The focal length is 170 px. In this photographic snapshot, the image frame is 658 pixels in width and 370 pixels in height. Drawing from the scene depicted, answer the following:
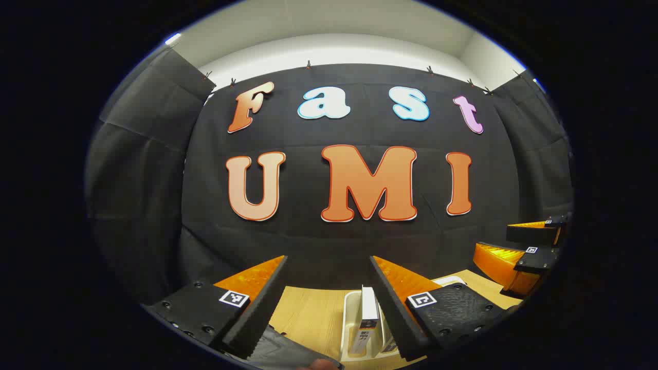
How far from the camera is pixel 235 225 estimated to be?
2.268 feet

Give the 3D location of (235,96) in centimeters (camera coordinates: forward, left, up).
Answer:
(76.2, 58.2, 65.4)

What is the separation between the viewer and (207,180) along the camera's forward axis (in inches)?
28.98

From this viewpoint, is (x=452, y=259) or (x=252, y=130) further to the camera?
(x=252, y=130)

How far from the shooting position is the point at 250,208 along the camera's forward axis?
68.2 centimetres

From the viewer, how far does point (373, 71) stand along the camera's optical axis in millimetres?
671

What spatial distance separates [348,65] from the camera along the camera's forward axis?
68.8cm

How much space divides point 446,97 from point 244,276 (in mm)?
1002

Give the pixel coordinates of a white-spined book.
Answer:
(369, 321)

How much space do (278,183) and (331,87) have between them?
1.959 ft

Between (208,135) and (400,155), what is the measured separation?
41.87 inches

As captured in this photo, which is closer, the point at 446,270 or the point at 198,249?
the point at 446,270

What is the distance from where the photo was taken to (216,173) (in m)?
0.737

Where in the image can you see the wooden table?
(308, 313)

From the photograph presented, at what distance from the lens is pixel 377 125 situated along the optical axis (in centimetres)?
64.1

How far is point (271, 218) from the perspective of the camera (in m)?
0.670

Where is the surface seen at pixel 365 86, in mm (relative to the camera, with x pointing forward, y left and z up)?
(668, -190, 584)

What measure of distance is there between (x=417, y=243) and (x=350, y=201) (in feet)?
1.198

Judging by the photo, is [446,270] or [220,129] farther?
[220,129]
